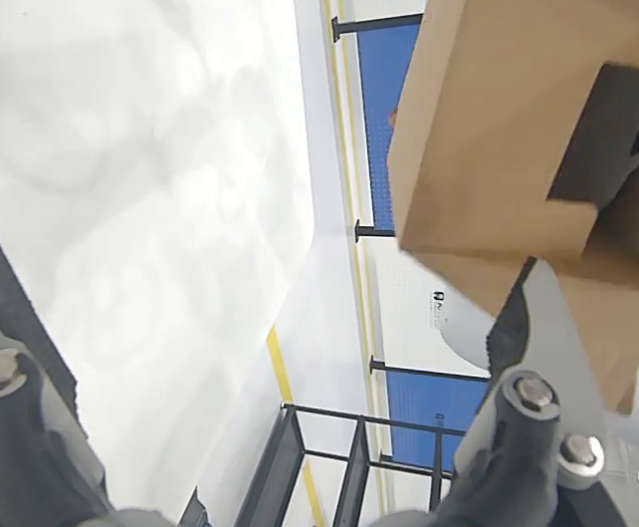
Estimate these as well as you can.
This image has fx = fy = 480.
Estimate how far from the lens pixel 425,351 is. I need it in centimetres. roughly 403.7 centimetres
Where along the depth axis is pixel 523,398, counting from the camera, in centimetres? roughly 8.7 centimetres
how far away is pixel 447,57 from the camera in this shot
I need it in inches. roughly 4.7 inches
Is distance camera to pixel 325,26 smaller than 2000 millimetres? no
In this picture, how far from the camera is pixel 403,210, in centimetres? roughly 14.7 centimetres
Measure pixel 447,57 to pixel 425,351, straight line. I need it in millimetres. roughly 4078 millimetres
